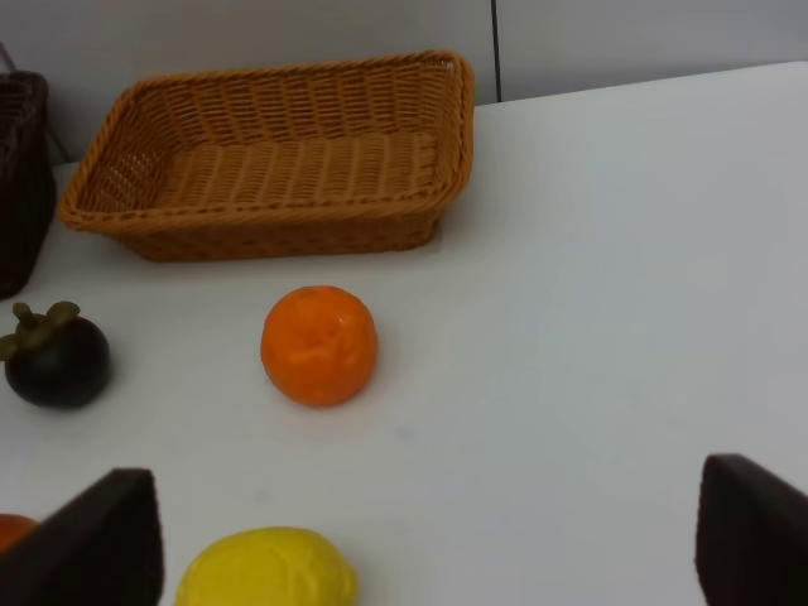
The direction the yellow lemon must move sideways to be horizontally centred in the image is right.
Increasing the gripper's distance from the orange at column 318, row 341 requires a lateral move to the right.
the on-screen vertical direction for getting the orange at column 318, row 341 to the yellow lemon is down
